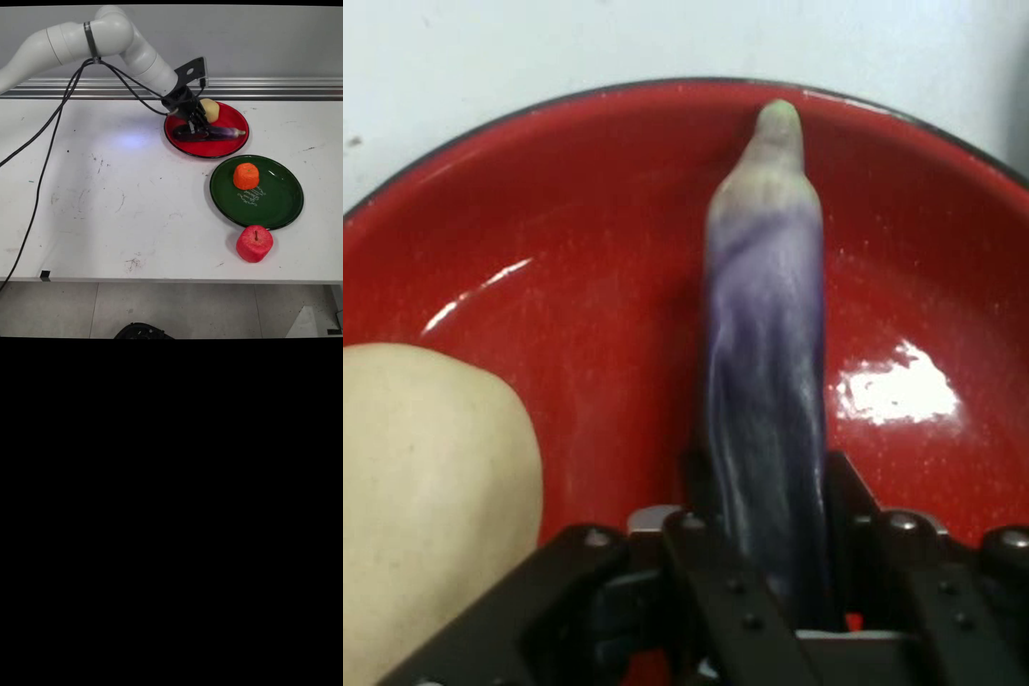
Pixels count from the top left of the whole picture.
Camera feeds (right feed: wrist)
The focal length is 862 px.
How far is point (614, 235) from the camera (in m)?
0.252
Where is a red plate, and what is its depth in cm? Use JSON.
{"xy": [590, 214], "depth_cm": 25.0}
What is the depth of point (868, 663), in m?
0.105
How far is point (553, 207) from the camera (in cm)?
24.9
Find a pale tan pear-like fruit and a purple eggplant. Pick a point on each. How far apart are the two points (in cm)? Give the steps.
Pale tan pear-like fruit: pixel (376, 500), depth: about 17.0 cm
Purple eggplant: pixel (768, 344), depth: about 17.4 cm
Offset across the image: about 8.3 cm
Depth offset = 17.4 - 17.0 = 0.4 cm
Total distance = sqrt(offset across the image^2 + depth offset^2) = sqrt(8.3^2 + 0.4^2) = 8.3 cm
